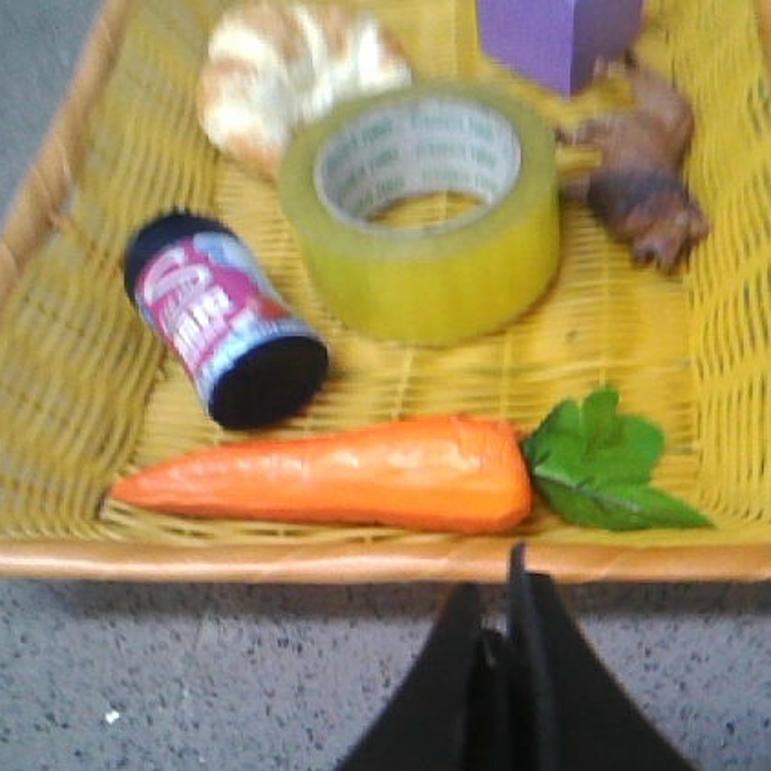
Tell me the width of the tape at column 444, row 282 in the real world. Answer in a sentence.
I'd put it at 10 centimetres.
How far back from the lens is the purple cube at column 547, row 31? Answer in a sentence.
It's 42 centimetres away.
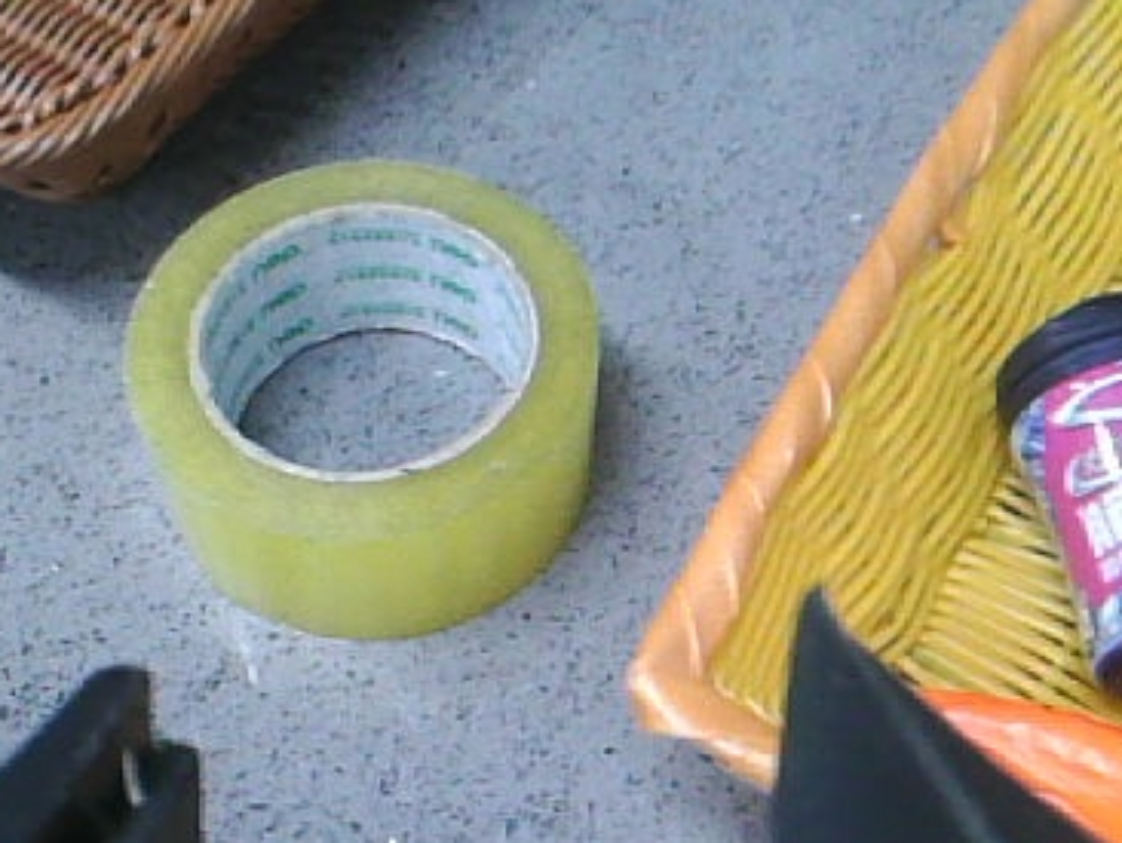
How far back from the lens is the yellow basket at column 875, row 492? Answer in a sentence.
It's 33 centimetres away.
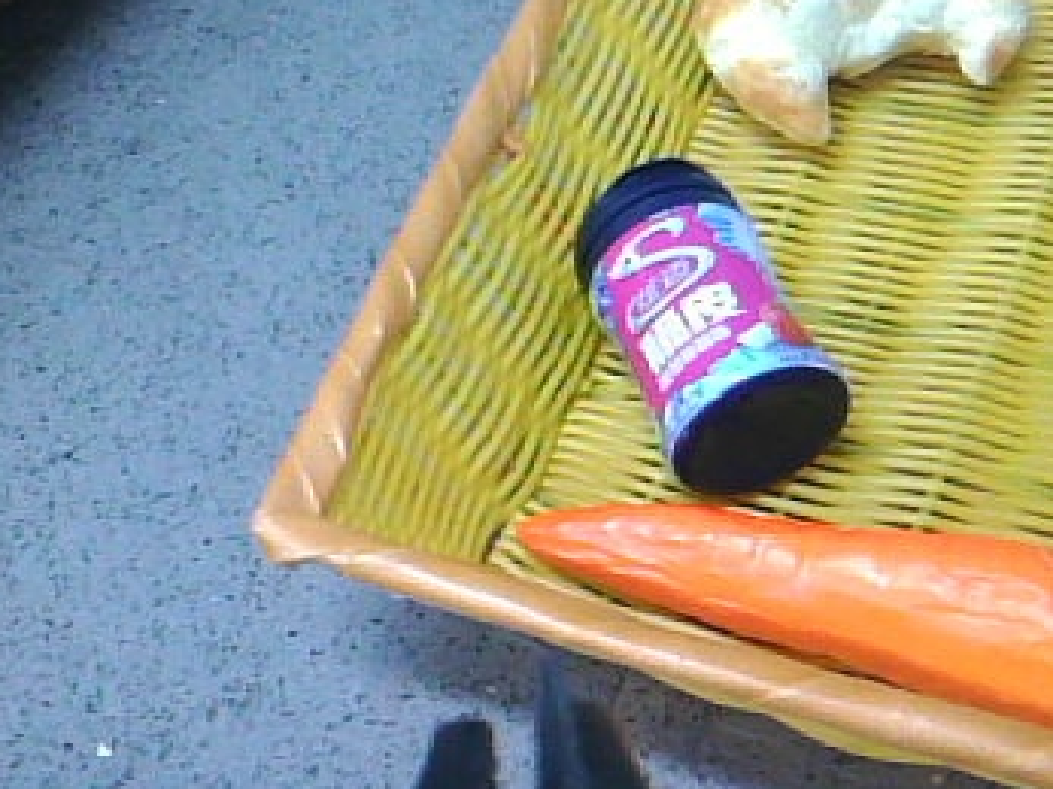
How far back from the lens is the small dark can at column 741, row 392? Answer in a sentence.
It's 35 centimetres away.
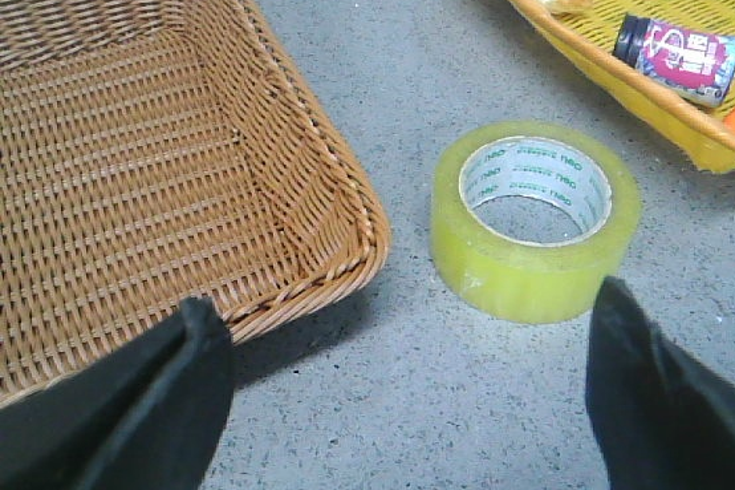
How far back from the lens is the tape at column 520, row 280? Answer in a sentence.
It's 32 centimetres away.
